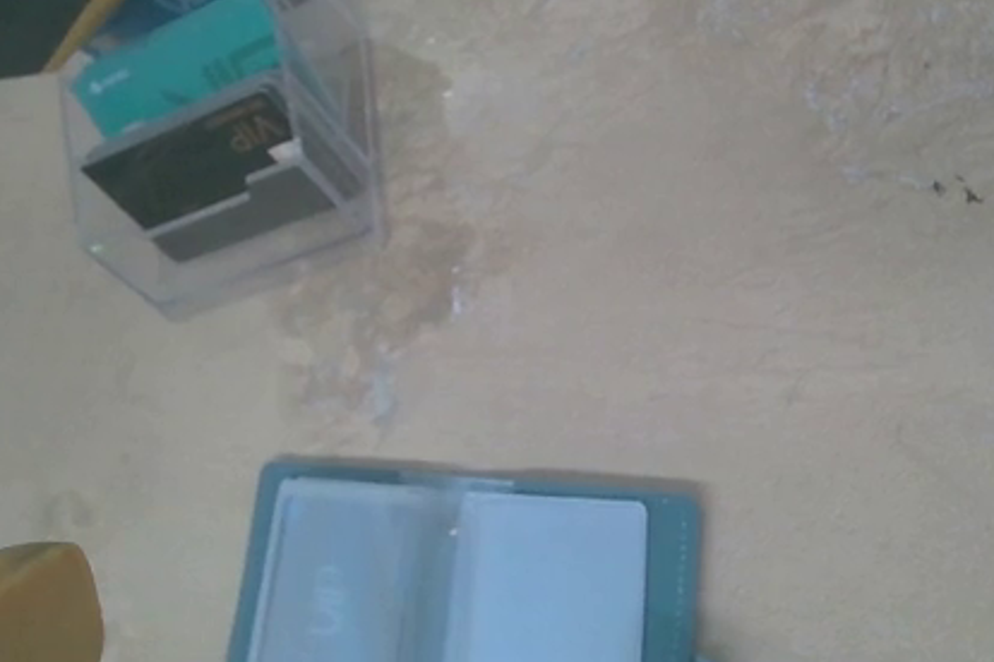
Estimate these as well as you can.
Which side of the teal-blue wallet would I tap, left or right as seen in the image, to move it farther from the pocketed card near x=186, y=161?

left

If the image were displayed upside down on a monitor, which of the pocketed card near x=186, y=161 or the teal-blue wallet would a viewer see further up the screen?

the teal-blue wallet

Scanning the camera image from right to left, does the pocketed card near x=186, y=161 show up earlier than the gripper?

no

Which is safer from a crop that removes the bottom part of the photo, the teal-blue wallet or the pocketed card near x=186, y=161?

the pocketed card

